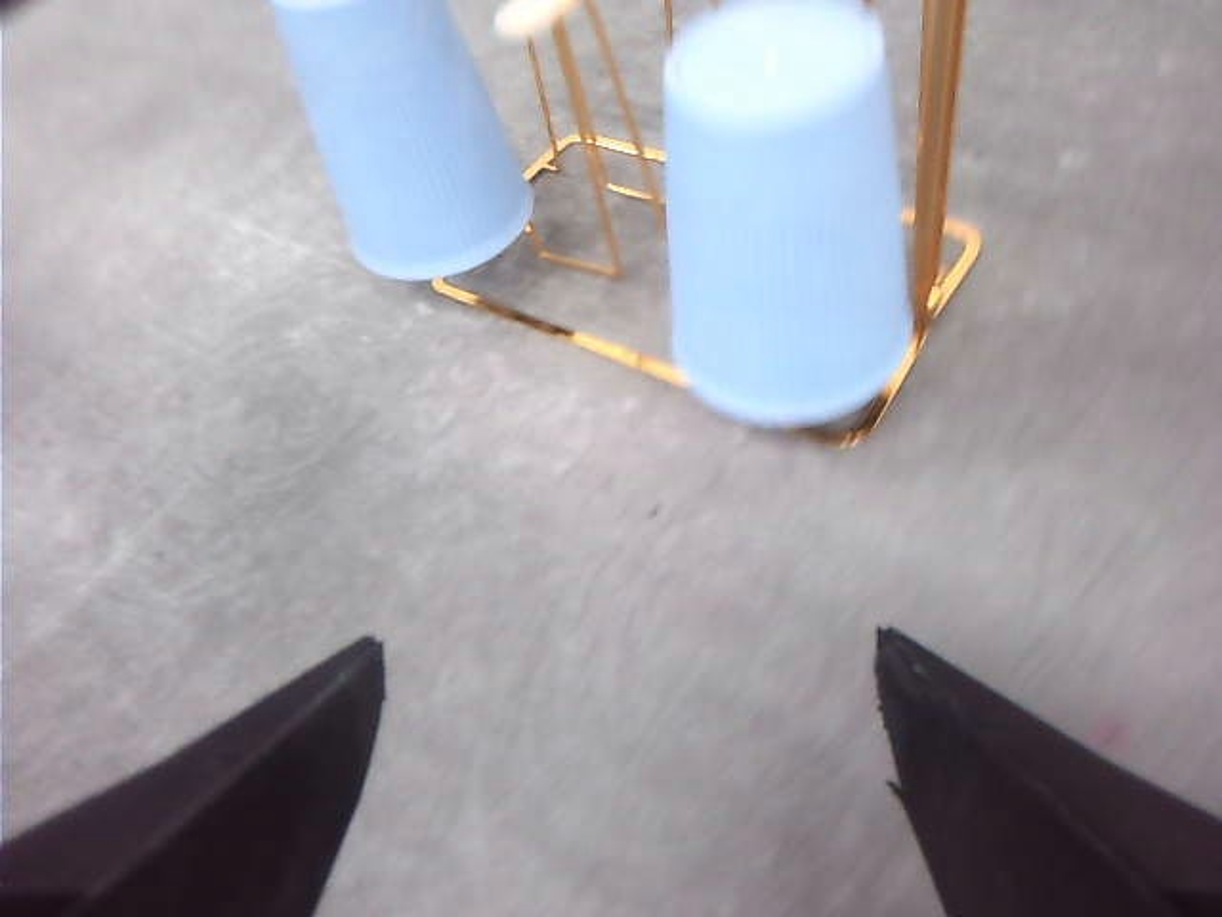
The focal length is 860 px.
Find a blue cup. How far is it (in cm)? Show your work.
Position in the image: (430, 186)
Endpoints: (321, 151), (488, 95)
Apparent size = sqrt((488 - 321)^2 + (151 - 95)^2) = 176 px
Physical size: about 6.8 cm
Distance = focal length * physical size / apparent size = 860 * 6.8 / 176 = 33.2 cm
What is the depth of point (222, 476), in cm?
37.6
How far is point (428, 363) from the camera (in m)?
0.394
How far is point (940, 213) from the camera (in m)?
0.297
